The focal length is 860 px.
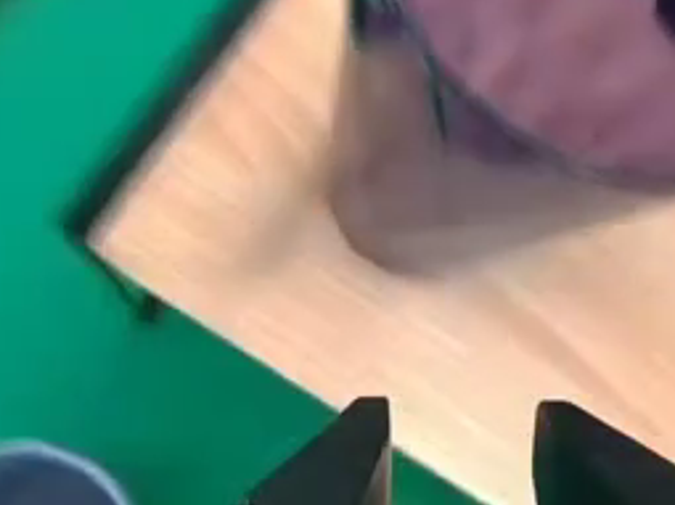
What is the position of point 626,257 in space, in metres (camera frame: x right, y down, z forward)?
(0.097, 0.002, 0.284)

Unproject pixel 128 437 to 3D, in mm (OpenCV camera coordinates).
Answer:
(-95, 85, 396)

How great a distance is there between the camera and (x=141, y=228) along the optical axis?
265 mm

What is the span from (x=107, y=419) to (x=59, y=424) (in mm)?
21

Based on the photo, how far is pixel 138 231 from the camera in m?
0.264

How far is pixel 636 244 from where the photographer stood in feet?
0.936

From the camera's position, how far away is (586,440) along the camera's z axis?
0.294ft

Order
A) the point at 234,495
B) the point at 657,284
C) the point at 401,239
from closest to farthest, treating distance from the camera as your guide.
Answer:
the point at 401,239, the point at 657,284, the point at 234,495

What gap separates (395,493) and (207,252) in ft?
0.632

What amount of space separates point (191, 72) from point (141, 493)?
0.210 meters

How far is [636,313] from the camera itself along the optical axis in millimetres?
280

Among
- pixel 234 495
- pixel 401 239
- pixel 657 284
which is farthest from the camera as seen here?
pixel 234 495

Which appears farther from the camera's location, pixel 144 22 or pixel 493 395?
pixel 144 22

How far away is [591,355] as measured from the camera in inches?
10.83

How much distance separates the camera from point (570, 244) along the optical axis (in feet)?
0.925

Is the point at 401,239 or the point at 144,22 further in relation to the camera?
the point at 144,22

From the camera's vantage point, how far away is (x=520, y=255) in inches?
10.98

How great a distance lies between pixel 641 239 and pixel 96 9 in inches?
11.43

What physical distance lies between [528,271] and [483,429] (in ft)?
0.177

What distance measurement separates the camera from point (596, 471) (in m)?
0.081

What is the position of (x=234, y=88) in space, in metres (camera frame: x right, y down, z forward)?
(-0.032, -0.052, 0.277)

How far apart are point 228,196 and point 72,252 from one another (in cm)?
16.7

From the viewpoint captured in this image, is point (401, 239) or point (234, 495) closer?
point (401, 239)
